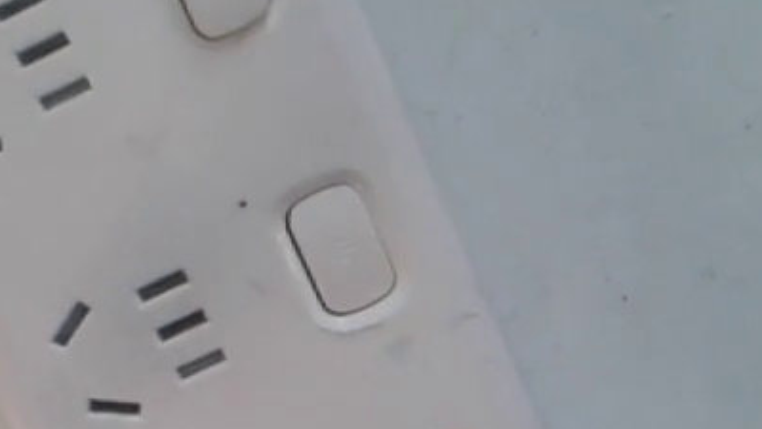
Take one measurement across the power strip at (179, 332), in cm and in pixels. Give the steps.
Physical size ≈ 7.0 cm
Endpoints: (15, 423), (434, 193)
Size in the image = √((434 - 15)² + (423 - 193)²) = 478 px
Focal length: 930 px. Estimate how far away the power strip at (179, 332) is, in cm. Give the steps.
Depth = focal length · physical size / size in the image = 930 · 7.0 / 478 = 13.6 cm
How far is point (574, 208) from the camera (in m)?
0.16
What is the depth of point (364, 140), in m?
0.13
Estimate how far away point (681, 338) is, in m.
0.16
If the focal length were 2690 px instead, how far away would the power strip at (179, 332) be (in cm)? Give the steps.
Depth = focal length · physical size / size in the image = 2690 · 7.0 / 478 = 39.4 cm
